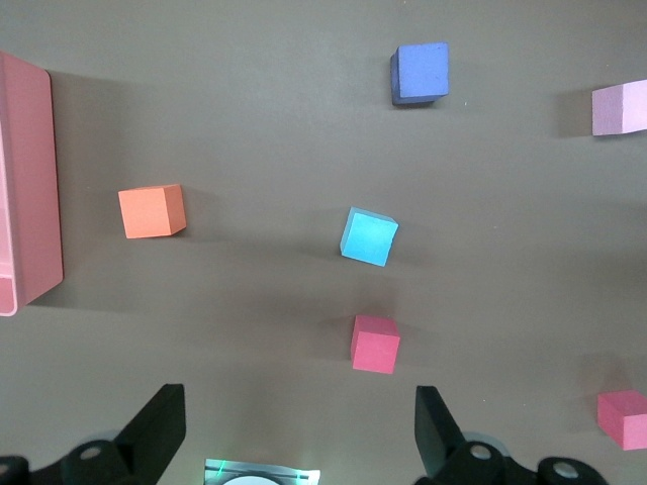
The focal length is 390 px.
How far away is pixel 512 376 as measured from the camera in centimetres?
62.4

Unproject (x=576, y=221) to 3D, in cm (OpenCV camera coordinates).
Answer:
(36.3, -3.6, 56.4)

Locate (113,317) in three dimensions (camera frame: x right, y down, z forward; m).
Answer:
(-0.331, 0.111, 0.606)

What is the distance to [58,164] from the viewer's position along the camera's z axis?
552mm

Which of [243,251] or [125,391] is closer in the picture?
[243,251]

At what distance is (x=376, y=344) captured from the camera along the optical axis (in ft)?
1.796

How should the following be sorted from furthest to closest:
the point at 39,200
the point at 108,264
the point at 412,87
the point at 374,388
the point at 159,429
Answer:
the point at 374,388 > the point at 108,264 > the point at 39,200 > the point at 412,87 > the point at 159,429

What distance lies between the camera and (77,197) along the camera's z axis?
22.17 inches

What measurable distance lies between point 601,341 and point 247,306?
0.554 metres

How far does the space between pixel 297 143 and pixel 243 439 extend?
48.9cm

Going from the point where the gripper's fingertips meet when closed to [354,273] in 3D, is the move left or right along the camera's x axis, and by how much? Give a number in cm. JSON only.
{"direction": "right", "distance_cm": 5.2}

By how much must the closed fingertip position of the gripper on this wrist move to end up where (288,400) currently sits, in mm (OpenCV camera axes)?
(-52, 189, 473)

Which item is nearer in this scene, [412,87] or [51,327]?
[412,87]

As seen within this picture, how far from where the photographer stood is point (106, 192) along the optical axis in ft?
1.841

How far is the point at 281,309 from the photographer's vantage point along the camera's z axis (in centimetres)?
60.1

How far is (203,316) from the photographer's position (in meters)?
0.604

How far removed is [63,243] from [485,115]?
2.086 feet

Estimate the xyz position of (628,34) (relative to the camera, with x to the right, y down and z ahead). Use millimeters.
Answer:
(392, -275, 507)

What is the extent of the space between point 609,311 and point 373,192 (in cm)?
41.0

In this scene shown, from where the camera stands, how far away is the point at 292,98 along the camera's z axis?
529 millimetres

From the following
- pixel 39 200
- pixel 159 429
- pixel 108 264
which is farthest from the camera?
pixel 108 264

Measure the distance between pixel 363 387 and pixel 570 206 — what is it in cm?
41.4

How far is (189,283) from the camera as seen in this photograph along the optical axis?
59.2cm

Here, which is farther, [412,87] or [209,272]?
[209,272]

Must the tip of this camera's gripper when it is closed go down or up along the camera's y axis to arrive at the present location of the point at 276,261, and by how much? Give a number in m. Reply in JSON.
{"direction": "up", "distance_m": 0.041}

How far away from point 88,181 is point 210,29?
0.896 feet

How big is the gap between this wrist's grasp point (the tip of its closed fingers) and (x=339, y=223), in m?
0.417
